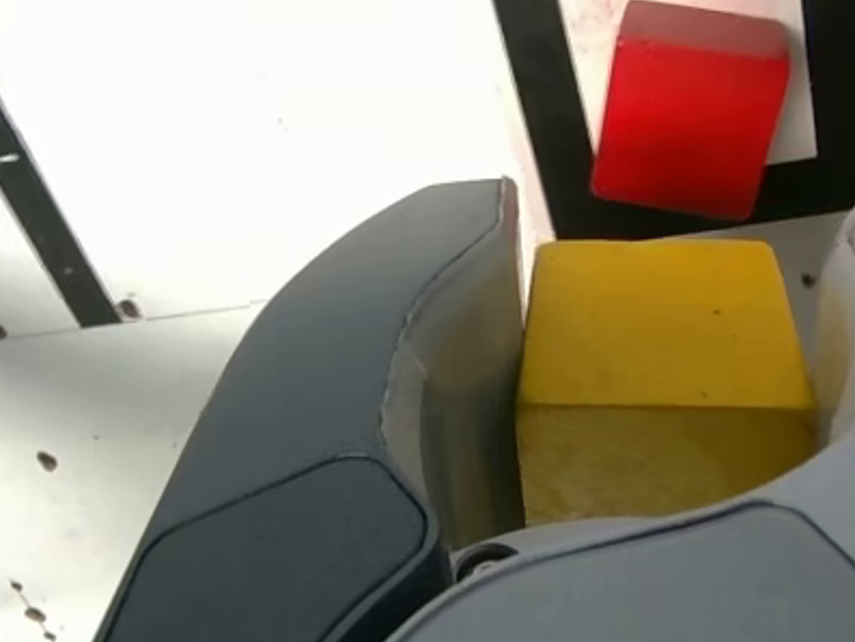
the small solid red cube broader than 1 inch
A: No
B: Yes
B: Yes
